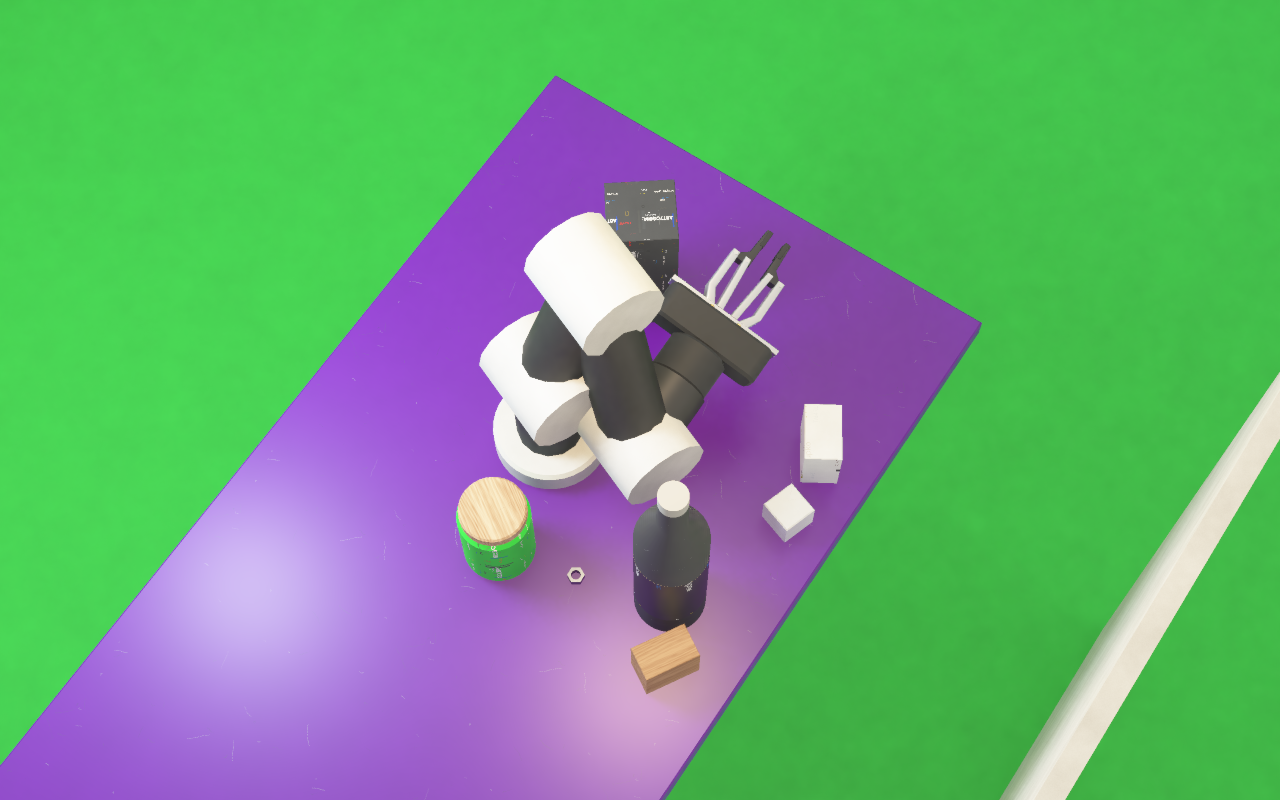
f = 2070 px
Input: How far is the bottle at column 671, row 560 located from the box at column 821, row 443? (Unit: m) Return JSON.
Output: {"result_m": 0.3}
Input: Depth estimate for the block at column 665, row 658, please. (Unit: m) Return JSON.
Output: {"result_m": 2.1}
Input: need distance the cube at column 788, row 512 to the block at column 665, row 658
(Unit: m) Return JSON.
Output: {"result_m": 0.2}
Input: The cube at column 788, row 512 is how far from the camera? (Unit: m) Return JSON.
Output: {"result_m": 2.2}
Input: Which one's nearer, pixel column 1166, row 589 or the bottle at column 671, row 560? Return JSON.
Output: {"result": "pixel column 1166, row 589"}
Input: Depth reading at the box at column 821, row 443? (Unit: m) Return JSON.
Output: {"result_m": 2.2}
